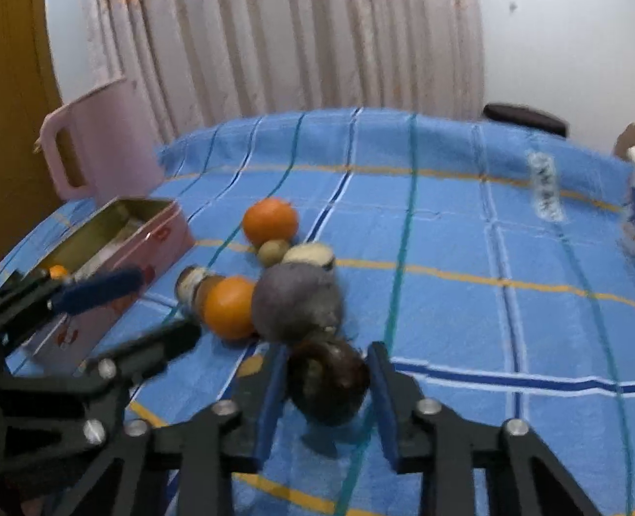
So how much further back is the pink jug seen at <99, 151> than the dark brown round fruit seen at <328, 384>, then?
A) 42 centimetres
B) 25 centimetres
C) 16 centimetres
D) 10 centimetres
B
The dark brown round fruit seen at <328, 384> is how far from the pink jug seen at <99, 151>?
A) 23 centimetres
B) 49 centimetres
B
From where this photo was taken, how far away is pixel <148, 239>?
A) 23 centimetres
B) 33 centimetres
A
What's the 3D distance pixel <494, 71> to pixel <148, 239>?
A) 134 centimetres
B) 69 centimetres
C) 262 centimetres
C
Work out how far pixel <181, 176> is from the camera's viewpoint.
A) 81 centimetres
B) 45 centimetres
B
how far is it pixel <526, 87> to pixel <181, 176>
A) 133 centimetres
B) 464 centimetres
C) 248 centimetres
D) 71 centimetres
C
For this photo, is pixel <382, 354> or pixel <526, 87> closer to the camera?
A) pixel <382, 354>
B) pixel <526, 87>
A
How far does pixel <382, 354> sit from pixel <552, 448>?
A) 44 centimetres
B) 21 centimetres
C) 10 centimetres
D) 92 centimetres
C
